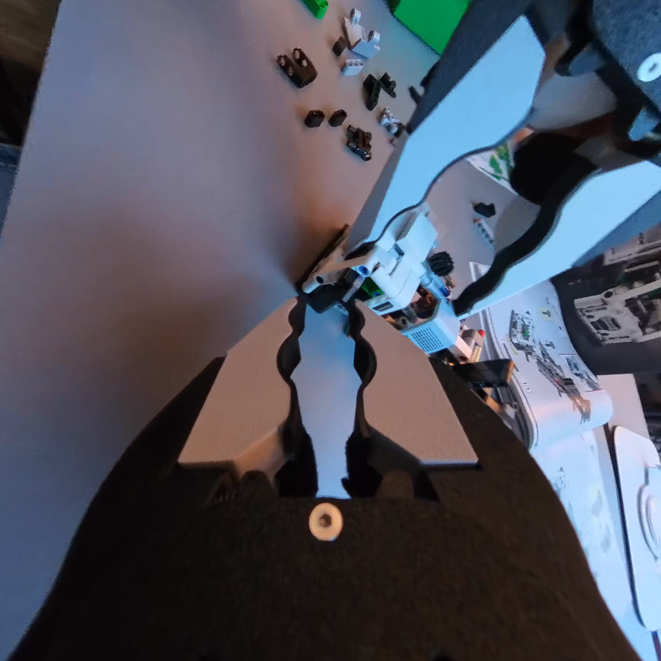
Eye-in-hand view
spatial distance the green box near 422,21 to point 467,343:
0.383 metres.
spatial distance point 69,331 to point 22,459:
0.051 metres.
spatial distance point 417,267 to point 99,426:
0.166 metres.
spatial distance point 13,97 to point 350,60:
0.710 metres.
